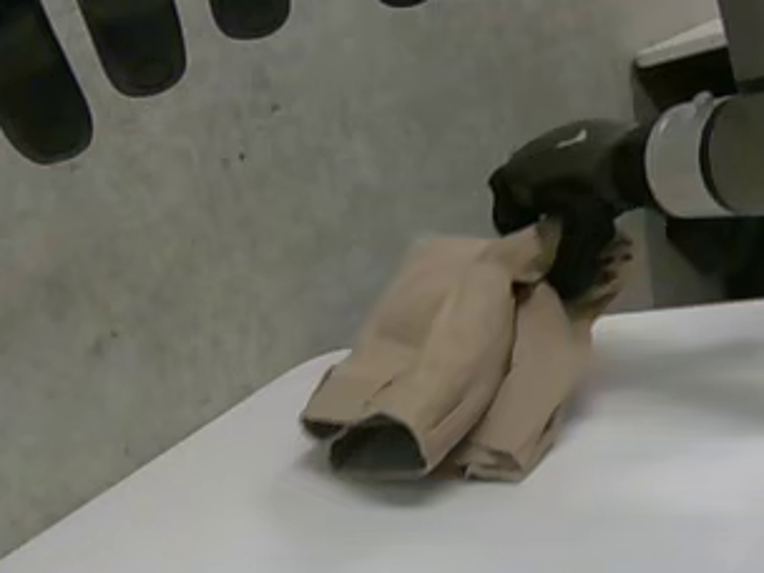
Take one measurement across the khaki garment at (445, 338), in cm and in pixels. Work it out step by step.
Actual size ≈ 13.7 cm
Opposite edges: (375, 308), (568, 393)
Apparent size = √((568 - 375)² + (393 - 308)²) = 211 px
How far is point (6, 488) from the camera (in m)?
0.73
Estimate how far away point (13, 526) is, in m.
0.74
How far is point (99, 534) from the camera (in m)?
0.71
